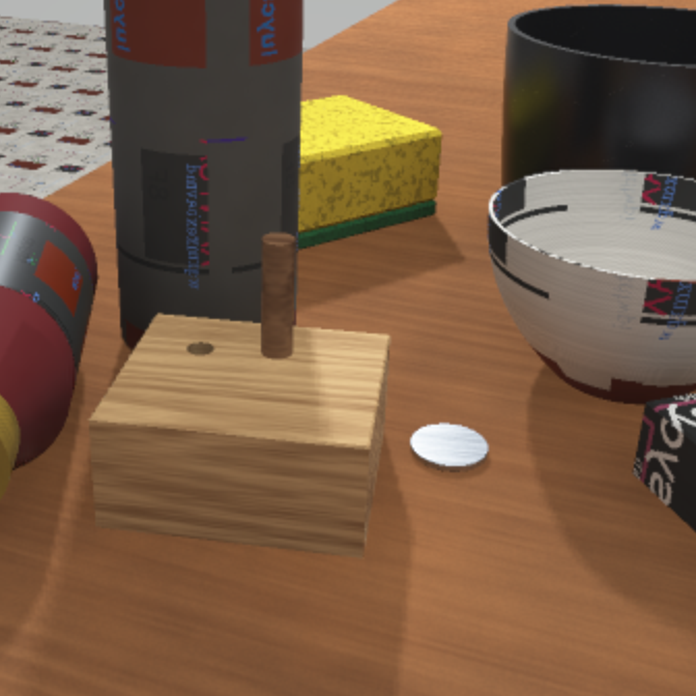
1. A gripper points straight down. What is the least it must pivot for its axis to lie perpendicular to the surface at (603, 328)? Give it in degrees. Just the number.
73
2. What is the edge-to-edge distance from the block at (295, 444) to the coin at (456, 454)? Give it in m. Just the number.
0.007
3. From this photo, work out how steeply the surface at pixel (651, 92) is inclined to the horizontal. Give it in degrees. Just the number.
89
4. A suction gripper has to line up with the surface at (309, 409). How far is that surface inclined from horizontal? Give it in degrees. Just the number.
0
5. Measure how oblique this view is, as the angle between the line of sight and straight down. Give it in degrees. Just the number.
63
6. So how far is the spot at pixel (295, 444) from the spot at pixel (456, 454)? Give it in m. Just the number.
0.061
